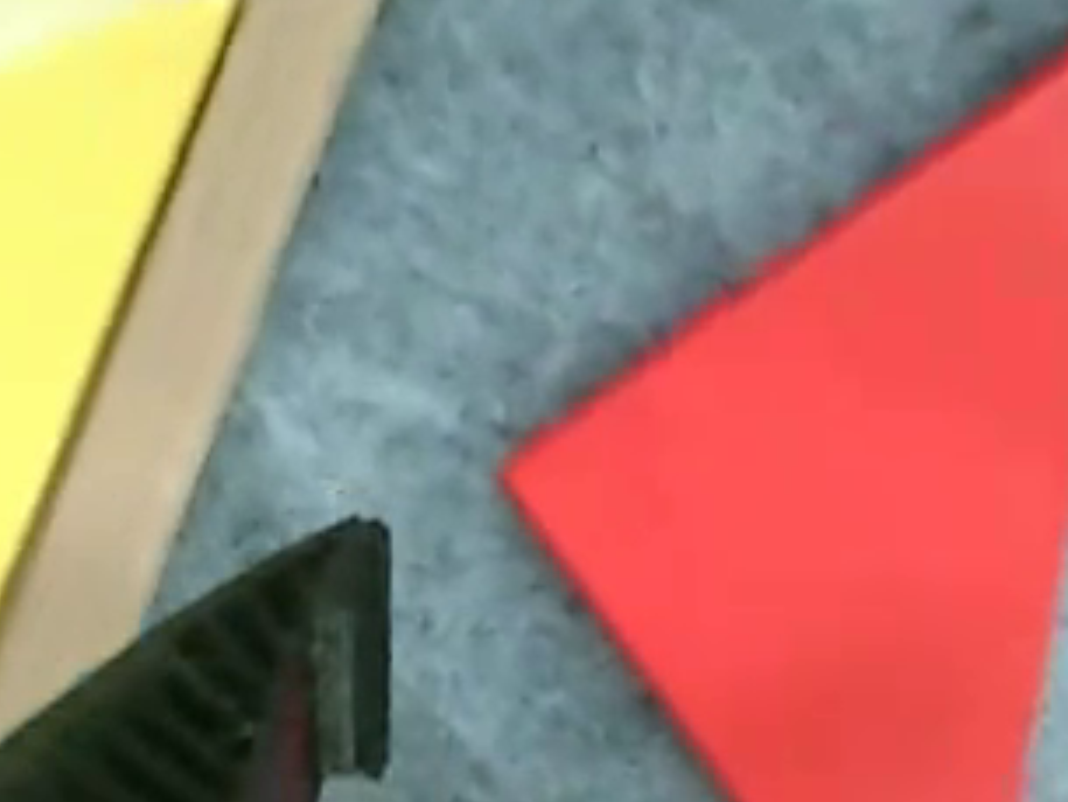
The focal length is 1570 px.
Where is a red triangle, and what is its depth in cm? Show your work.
Location: (870, 446)
Edges: (522, 445), (1066, 545)
Apparent size = √((1066 − 522)² + (545 − 445)²) = 553 px
Real size ≈ 4.7 cm
Distance from the camera = focal length × real size ÷ apparent size = 1570 × 4.7 ÷ 553 = 13.3 cm
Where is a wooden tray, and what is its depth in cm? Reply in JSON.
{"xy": [222, 218], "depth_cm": 13.4}
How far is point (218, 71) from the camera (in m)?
0.133
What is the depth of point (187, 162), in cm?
13.3
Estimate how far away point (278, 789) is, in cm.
10.3
